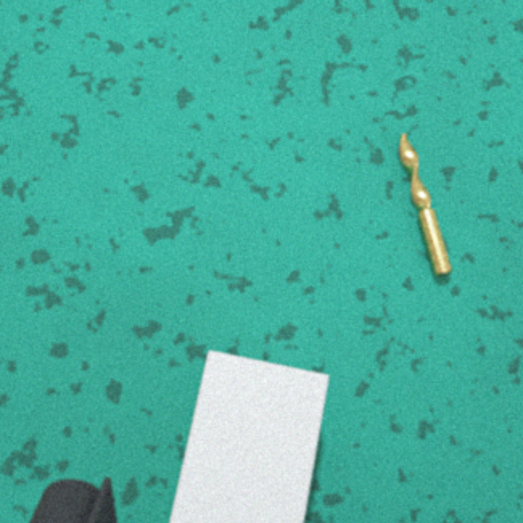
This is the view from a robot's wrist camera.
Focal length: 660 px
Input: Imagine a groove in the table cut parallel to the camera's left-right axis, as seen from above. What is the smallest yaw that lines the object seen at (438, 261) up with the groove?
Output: Roughly 78 degrees.
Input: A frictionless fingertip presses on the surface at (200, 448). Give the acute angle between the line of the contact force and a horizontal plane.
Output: Roughly 90 degrees.
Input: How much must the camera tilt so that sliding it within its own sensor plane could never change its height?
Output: Roughly 18 degrees.
